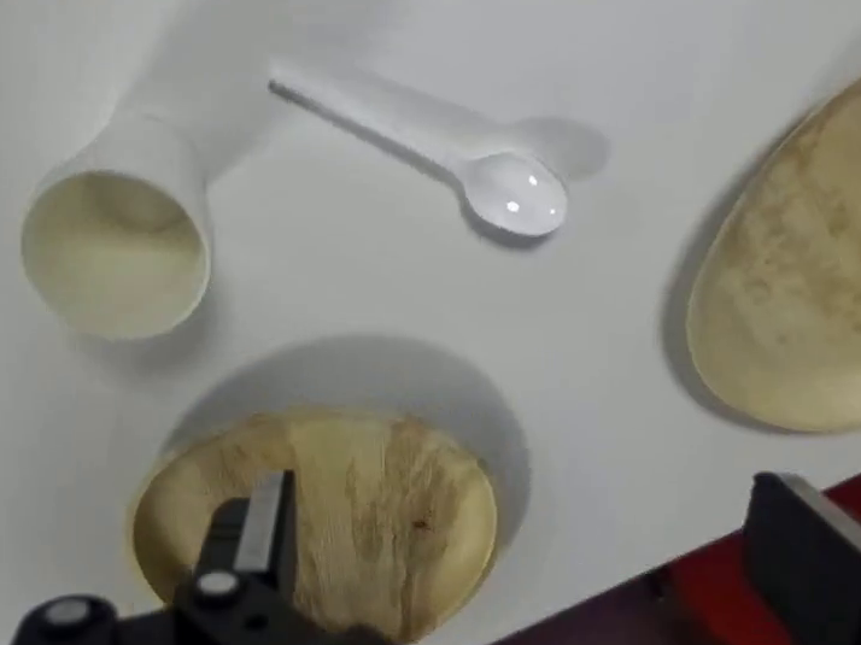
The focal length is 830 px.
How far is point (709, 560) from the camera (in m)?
0.682
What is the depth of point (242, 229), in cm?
44.2
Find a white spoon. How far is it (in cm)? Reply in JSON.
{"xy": [513, 187], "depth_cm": 42.0}
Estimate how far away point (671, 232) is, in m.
0.461
